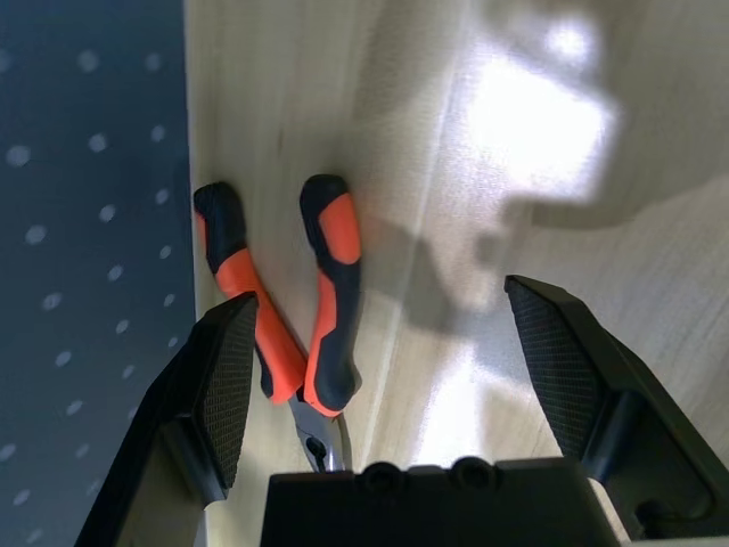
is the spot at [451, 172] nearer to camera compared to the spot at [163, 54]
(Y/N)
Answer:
Y
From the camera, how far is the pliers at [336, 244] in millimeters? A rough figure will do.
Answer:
174 mm
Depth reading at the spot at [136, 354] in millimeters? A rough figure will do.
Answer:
215 mm
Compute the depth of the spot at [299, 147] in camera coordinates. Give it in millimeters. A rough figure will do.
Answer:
180 mm
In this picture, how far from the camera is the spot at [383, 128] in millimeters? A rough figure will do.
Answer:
161 mm
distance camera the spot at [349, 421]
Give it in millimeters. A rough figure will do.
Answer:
225 mm
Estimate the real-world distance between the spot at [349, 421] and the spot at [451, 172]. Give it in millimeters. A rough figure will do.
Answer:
134 mm
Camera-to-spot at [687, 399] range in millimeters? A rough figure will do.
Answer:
146 mm
